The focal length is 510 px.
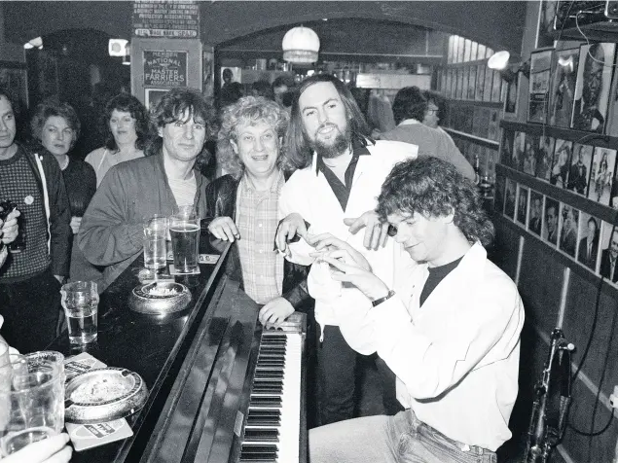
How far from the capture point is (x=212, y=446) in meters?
1.39

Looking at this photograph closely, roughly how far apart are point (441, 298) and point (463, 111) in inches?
264

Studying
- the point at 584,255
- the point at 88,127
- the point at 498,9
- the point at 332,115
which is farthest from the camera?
the point at 88,127

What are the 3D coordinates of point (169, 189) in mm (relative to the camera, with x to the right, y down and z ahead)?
(-770, -234, 2779)

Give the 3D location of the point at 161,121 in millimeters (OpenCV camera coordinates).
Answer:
(-818, -610, 2776)

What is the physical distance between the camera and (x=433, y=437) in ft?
6.14

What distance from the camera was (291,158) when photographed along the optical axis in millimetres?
2710

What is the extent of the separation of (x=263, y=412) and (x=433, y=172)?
3.51 ft

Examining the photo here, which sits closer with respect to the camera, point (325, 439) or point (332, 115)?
point (325, 439)

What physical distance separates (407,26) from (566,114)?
681cm

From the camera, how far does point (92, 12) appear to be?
20.4ft

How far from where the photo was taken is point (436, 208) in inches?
72.1

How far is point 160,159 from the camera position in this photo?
284 cm

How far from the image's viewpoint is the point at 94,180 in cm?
377

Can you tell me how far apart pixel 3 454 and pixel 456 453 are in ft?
4.76

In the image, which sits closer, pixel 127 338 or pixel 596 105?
pixel 127 338

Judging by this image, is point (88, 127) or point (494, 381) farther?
point (88, 127)

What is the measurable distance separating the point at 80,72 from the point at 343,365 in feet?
29.9

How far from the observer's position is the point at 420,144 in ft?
15.0

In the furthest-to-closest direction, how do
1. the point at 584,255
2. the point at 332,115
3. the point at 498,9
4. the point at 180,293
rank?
1. the point at 498,9
2. the point at 584,255
3. the point at 332,115
4. the point at 180,293

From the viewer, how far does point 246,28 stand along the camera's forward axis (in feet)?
20.3

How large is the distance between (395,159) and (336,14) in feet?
13.1

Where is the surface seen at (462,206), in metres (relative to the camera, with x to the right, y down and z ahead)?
(0.57, -0.09, 1.89)
